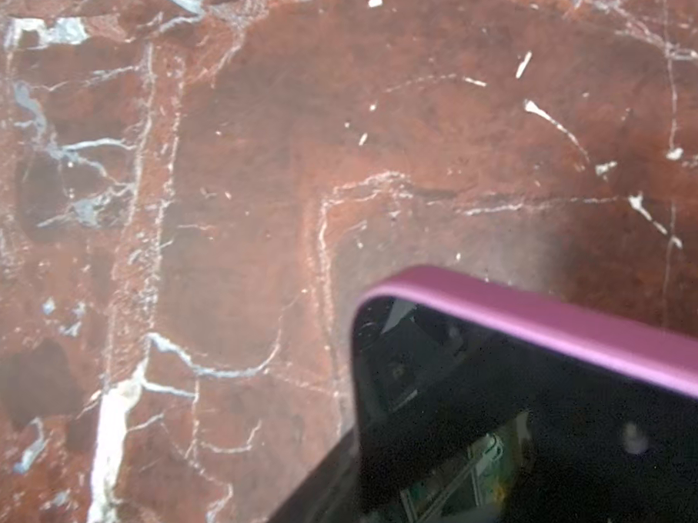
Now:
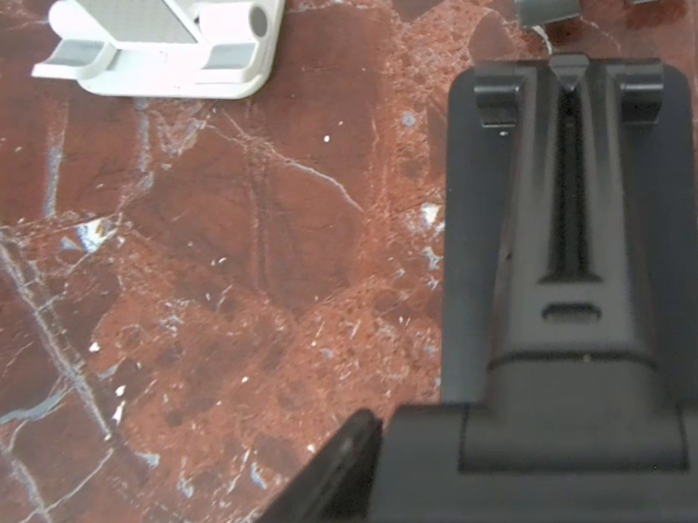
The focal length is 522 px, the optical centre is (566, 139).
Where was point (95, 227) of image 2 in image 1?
out of view
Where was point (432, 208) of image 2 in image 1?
out of view
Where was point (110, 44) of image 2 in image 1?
out of view
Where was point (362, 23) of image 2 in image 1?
out of view
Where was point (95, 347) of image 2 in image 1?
out of view
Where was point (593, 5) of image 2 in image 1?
out of view
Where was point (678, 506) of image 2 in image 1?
out of view
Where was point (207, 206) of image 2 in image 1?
out of view
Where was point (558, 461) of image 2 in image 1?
out of view
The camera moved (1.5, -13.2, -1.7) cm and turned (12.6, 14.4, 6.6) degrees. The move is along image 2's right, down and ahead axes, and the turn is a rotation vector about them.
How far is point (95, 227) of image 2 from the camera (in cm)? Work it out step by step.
Same point in image 1: out of view, so can't triangulate
Estimated depth ~ 16.7 cm
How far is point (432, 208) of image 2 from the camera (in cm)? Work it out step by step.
Same point in image 1: out of view, so can't triangulate
Estimated depth ~ 16.2 cm
